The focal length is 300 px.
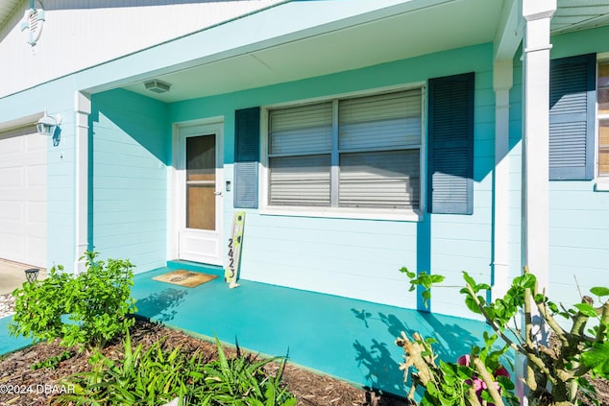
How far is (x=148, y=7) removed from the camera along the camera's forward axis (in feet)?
9.80

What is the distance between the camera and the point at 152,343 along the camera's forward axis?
238 cm

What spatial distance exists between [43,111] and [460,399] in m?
5.36

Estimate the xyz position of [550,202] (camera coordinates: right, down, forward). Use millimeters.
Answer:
(2106, -10, 2543)

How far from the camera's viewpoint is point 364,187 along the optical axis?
133 inches

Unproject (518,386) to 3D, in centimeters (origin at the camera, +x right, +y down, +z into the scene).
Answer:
(120, 103, 167)

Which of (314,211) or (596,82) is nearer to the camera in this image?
(596,82)

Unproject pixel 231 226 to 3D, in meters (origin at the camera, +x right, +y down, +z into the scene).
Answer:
(-0.98, 0.31, 4.02)

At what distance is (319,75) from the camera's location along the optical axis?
3.45m

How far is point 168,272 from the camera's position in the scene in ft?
14.1

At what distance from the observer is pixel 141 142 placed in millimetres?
4250

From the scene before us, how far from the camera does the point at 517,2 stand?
1.73 m

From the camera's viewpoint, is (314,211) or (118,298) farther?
(314,211)

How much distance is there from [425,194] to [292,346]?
1918mm

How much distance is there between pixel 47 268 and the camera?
4099 mm

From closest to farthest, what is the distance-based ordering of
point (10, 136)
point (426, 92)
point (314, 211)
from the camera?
1. point (426, 92)
2. point (314, 211)
3. point (10, 136)

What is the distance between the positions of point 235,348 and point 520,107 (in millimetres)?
3115

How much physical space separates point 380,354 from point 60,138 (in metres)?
4.39

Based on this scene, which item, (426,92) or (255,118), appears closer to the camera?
(426,92)

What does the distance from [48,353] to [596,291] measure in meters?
3.30

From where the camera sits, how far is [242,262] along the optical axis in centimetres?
398

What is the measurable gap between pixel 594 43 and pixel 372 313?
295 cm

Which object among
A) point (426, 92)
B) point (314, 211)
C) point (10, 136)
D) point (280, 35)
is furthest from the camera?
point (10, 136)
